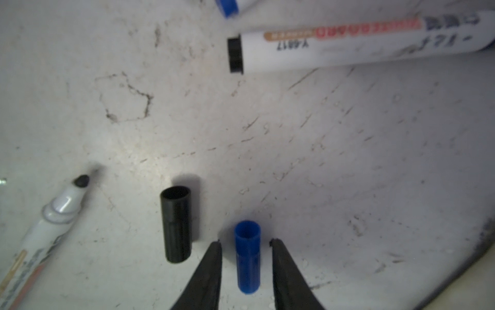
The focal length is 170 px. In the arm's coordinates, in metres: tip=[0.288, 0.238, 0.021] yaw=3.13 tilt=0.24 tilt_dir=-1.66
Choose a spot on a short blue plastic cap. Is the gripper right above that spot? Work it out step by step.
Short blue plastic cap: pixel (248, 230)
Spot straight below the gripper: (242, 249)
Offset right in the picture ≈ 0.003 m
Offset up in the picture ≈ 0.009 m
Picture right, in the arm's axes = (cos(yaw), sin(yaw)) = (cos(3.13), sin(3.13)) = (-1.000, 0.012)
Picture up, in the arm's axes = (-sin(yaw), cos(yaw)) = (-0.012, -1.000)
Move = offset right × picture right + offset up × picture up = 0.003 × (-1.000, 0.012) + 0.009 × (-0.012, -1.000) = (-0.003, -0.009) m
Target = tip + move = (0.288, 0.238) + (-0.003, -0.009) = (0.285, 0.229) m
Distance to move = √((-0.003)² + (-0.009)²) = 0.009 m
Lined up (within 0.02 m)? 0.009 < 0.02, so yes
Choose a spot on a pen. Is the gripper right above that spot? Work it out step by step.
Pen: pixel (43, 237)
Spot straight below the gripper: (242, 249)
Offset right in the picture ≈ -0.093 m
Offset up in the picture ≈ 0.015 m
Picture right, in the arm's axes = (cos(yaw), sin(yaw)) = (cos(3.13), sin(3.13)) = (-1.000, 0.012)
Picture up, in the arm's axes = (-sin(yaw), cos(yaw)) = (-0.012, -1.000)
Move = offset right × picture right + offset up × picture up = -0.093 × (-1.000, 0.012) + 0.015 × (-0.012, -1.000) = (0.093, -0.016) m
Target = tip + move = (0.288, 0.238) + (0.093, -0.016) = (0.381, 0.222) m
Distance to move = √(0.093² + (-0.016)²) = 0.094 m
Lined up (within 0.02 m)? 0.094 ≥ 0.02, so no
